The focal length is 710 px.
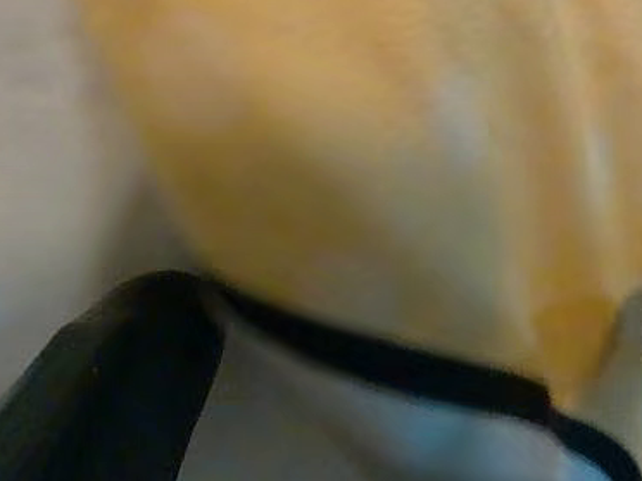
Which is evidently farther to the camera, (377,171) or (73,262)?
(73,262)

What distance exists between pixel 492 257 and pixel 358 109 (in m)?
0.027

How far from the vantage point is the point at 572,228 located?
9.2cm

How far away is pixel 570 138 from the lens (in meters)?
0.091

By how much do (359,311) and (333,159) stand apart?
0.060 ft

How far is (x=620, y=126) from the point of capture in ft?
0.311

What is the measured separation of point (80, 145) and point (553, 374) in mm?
69

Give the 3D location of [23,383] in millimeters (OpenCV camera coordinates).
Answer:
(-30, 15, 74)

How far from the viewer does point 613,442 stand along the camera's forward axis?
0.101 meters

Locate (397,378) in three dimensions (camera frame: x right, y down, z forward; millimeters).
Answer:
(9, 15, 77)

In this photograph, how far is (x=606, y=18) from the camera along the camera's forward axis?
0.279 ft

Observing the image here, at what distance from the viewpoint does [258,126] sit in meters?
0.073

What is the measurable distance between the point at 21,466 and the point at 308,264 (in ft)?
0.110

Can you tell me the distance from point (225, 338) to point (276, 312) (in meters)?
0.011

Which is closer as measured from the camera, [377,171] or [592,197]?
[377,171]

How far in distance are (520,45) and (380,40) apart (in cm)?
2.1

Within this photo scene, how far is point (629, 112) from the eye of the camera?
9.4cm

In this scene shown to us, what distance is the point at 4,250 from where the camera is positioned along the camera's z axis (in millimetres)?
94

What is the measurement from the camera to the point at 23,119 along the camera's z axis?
0.087 meters

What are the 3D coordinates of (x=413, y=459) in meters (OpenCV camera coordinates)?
(0.011, 0.026, 0.082)
